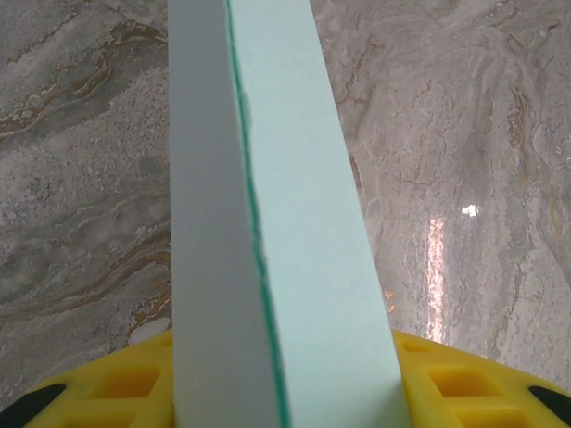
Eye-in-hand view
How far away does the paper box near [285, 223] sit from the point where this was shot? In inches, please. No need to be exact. Its depth is about 3 inches.
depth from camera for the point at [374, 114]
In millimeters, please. 242 millimeters or so.
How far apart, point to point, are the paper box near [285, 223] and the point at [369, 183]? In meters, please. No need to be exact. Roughly 0.16 meters.
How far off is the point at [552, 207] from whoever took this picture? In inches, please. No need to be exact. Depth: 9 inches.
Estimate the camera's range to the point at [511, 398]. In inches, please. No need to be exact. I'd estimate 2 inches.
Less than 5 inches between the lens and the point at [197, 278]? yes
